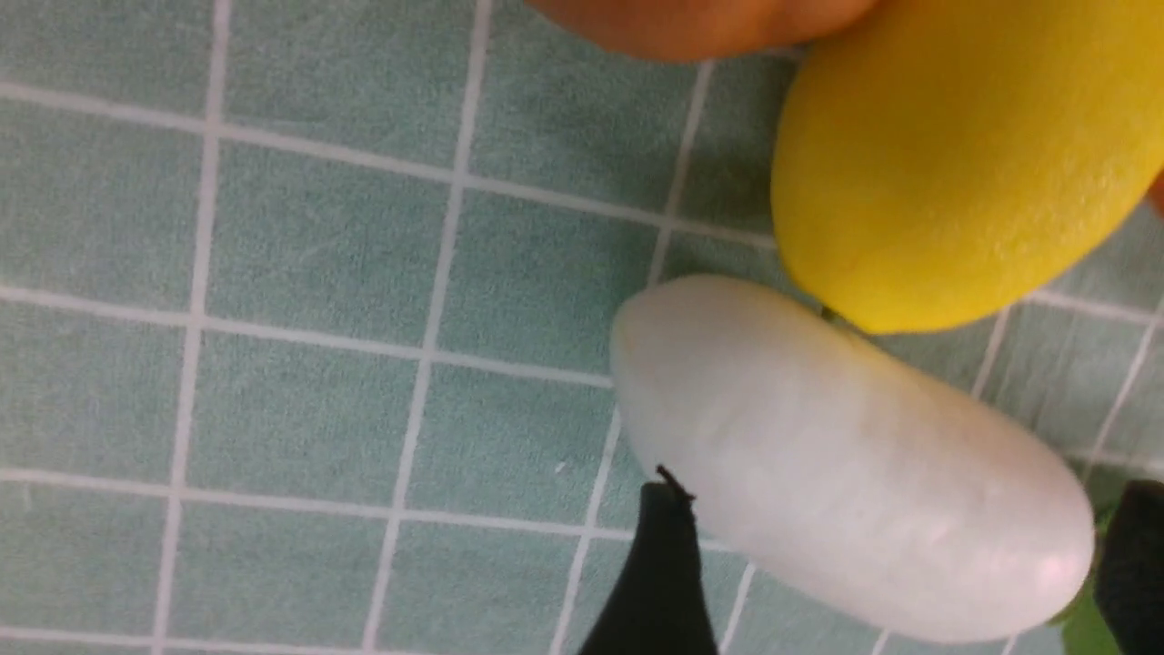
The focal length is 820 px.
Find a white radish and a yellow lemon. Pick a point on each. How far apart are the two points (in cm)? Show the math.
White radish: pixel (799, 438), depth: about 15.8 cm
Yellow lemon: pixel (955, 172), depth: about 13.9 cm
Gap across the image: about 5.2 cm
Depth gap = 15.8 - 13.9 = 1.9 cm
Total distance = sqrt(gap across the image^2 + depth gap^2) = sqrt(5.2^2 + 1.9^2) = 5.5 cm
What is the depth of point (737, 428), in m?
0.158
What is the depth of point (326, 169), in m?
0.174
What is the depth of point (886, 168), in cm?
14.4
